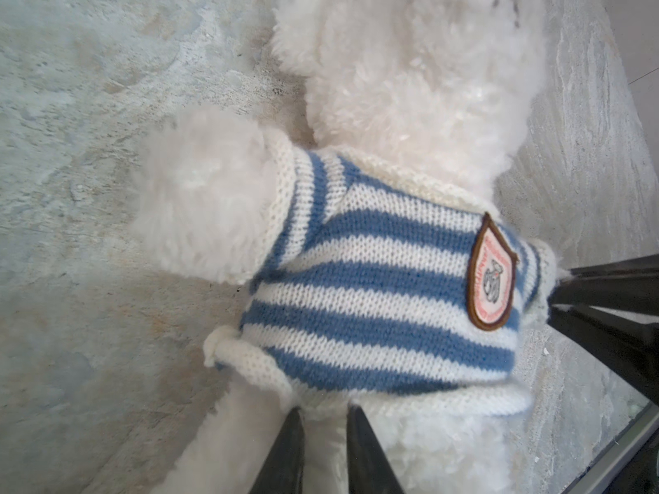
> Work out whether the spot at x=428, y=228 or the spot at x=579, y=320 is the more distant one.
spot at x=579, y=320
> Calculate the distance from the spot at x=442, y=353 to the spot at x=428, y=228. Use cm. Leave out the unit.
4.2
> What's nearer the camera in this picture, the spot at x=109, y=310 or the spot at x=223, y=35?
spot at x=109, y=310
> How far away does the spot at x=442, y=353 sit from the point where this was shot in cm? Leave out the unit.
9.6
